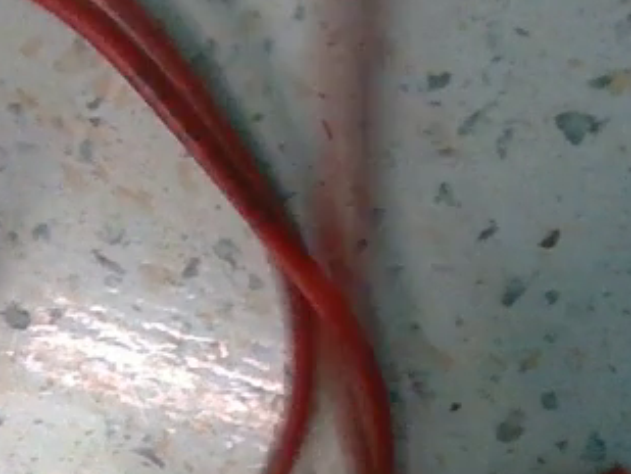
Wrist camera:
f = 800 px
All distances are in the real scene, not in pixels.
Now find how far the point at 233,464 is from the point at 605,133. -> 2.3 inches
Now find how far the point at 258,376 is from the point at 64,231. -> 1.1 inches
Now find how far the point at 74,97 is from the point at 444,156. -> 1.7 inches
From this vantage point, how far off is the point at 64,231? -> 3.9 inches
